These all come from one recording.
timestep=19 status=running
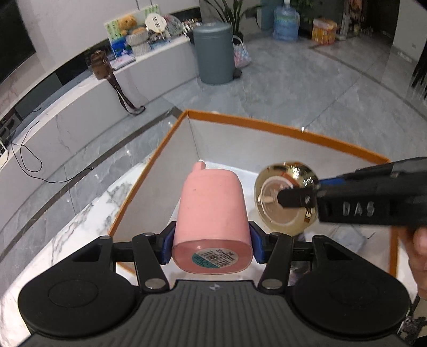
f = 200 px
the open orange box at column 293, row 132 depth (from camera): 0.23 meters
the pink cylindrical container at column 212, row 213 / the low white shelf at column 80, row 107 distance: 1.15 meters
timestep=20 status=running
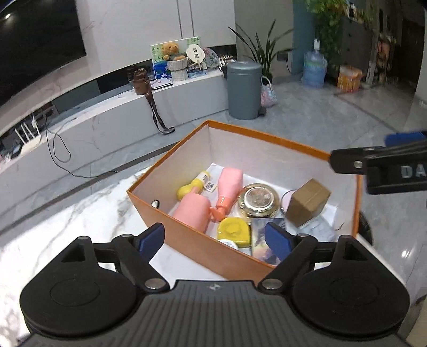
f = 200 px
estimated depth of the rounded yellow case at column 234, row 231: 0.31 meters
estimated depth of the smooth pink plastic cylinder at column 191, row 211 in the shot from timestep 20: 0.30 meters
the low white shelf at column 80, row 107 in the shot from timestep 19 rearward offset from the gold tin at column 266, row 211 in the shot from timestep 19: 0.68 meters
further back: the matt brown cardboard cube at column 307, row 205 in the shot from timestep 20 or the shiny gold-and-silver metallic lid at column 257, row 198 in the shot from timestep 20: the shiny gold-and-silver metallic lid
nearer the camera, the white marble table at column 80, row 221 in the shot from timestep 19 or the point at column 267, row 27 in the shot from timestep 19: the white marble table at column 80, row 221 in the shot from timestep 19
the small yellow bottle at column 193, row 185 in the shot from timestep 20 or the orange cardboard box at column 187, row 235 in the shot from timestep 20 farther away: the small yellow bottle
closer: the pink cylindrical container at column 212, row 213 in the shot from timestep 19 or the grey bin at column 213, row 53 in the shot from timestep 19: the pink cylindrical container
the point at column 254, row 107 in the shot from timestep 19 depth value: 1.05 meters
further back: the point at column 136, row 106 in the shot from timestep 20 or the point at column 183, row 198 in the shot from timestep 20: the point at column 136, row 106 in the shot from timestep 20
